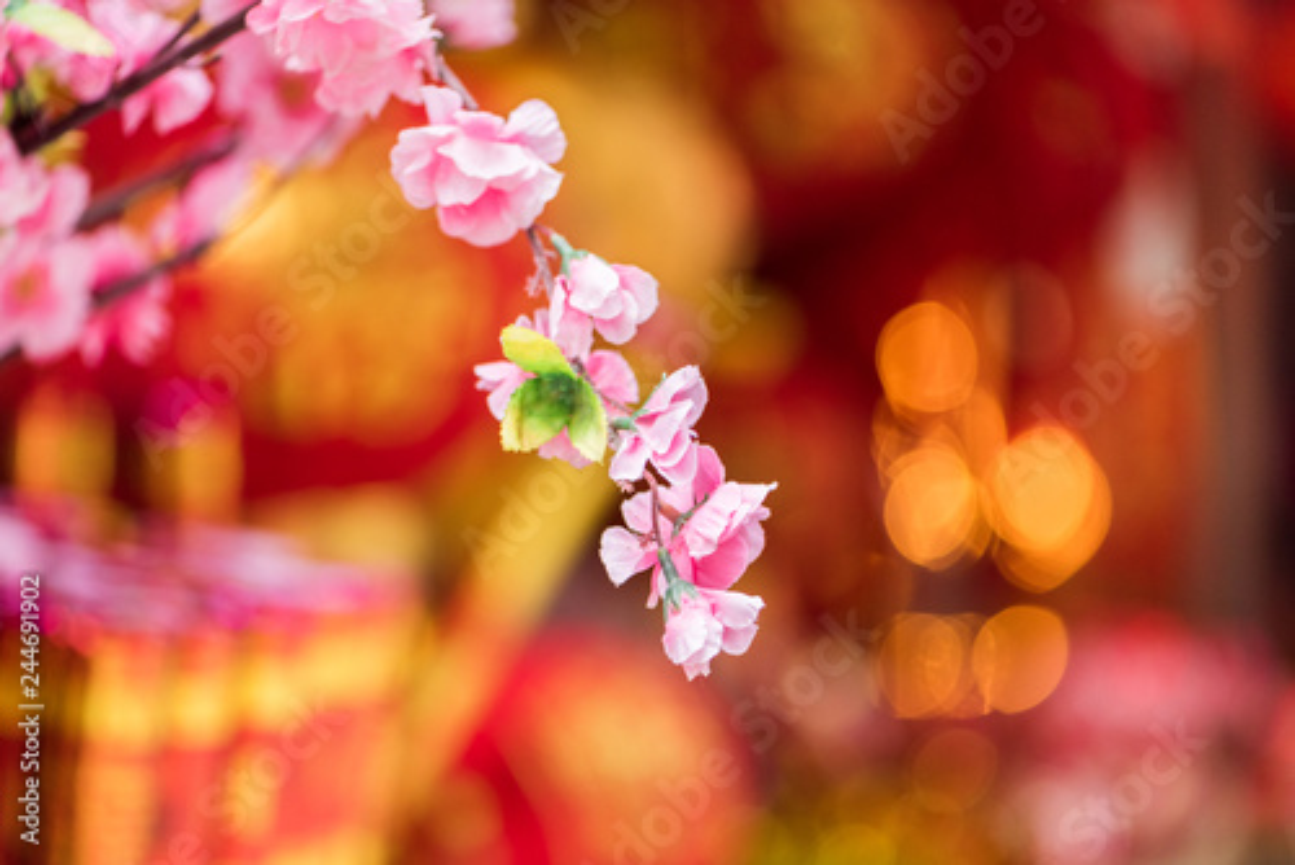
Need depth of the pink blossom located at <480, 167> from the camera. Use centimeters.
48.9
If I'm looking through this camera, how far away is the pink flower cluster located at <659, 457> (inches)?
18.8
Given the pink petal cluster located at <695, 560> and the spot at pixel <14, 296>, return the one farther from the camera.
spot at pixel <14, 296>
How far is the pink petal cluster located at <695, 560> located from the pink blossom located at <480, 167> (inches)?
3.9
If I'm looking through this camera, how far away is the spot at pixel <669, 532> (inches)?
19.4
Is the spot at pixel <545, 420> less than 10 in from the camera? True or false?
False
